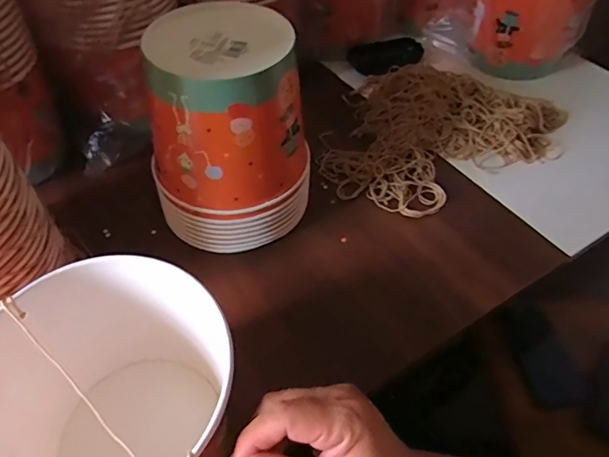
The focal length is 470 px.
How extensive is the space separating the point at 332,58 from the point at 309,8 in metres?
0.092

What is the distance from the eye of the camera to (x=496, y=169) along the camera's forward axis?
60.3cm

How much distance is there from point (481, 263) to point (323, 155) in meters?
0.224

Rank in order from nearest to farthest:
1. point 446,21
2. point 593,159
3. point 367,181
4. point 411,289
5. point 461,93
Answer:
point 411,289 → point 367,181 → point 461,93 → point 446,21 → point 593,159

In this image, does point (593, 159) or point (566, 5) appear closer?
point (566, 5)

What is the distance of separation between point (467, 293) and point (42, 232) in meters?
0.407

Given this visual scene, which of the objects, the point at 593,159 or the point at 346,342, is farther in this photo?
the point at 593,159

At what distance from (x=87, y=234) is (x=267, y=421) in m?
0.353

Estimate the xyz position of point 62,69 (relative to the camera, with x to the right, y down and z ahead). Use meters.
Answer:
(-0.276, -0.180, 0.530)

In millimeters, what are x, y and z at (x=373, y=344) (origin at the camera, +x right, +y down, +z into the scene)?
(66, 112, 455)

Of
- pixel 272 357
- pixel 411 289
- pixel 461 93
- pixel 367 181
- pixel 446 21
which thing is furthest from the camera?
pixel 446 21

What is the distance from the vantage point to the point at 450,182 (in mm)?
574

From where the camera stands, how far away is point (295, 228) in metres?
0.517

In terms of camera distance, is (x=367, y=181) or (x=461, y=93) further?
(x=461, y=93)

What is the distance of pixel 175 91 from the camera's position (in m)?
0.376

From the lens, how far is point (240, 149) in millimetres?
408

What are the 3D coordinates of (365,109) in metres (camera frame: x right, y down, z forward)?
(0.082, -0.160, 0.654)

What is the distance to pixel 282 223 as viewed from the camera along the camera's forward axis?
487 mm

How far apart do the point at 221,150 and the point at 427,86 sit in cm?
33.8

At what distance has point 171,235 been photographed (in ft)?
1.666

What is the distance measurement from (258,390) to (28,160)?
36.6 centimetres

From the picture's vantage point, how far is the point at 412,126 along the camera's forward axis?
1.989ft

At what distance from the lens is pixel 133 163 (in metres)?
0.590
